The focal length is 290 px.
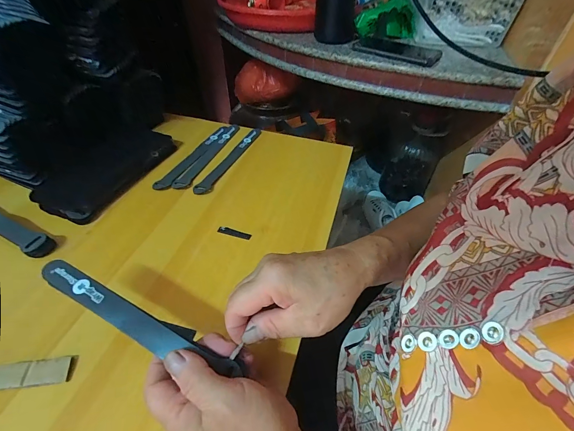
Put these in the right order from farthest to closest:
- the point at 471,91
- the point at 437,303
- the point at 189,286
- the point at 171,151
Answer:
the point at 471,91 > the point at 171,151 > the point at 189,286 > the point at 437,303

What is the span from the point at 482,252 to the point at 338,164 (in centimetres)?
33.8

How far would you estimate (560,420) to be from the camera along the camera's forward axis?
0.402 ft

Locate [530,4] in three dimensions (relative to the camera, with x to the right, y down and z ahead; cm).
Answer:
(48.7, -42.1, 58.8)

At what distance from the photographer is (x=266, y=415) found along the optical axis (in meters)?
0.188

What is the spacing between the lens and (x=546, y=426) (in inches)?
4.93

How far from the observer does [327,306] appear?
8.19 inches

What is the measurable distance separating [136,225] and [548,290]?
1.309 ft

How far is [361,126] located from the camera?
114.1 cm

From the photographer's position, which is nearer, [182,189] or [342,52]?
[182,189]

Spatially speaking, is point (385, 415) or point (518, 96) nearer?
point (385, 415)

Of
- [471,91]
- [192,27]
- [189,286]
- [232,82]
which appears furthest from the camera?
[232,82]

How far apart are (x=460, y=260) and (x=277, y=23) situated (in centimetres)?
68.4

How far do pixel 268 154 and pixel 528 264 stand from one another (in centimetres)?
41.0

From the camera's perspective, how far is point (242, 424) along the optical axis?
17.9 cm

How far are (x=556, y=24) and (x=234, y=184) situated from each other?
2.334 ft

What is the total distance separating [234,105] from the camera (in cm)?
113.9

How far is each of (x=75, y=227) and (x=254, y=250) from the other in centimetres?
23.1

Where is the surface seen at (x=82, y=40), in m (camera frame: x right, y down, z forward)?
(-0.279, -0.239, 0.402)

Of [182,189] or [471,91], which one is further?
[471,91]

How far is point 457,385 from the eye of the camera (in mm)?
162

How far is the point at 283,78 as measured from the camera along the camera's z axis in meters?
0.906

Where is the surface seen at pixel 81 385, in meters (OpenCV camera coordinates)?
(-0.177, 0.146, 0.254)
